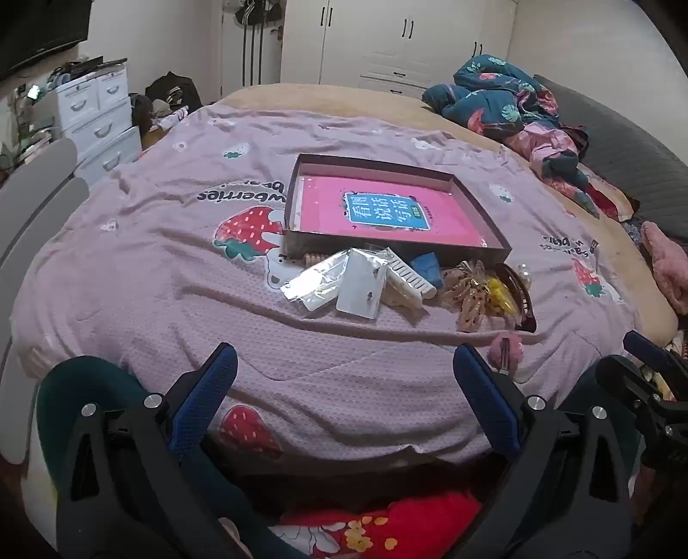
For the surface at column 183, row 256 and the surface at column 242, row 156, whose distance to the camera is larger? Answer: The surface at column 242, row 156
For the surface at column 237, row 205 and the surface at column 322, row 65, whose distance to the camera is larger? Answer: The surface at column 322, row 65
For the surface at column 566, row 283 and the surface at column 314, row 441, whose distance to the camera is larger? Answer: The surface at column 566, row 283
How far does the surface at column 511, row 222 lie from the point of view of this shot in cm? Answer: Approximately 43.6 centimetres
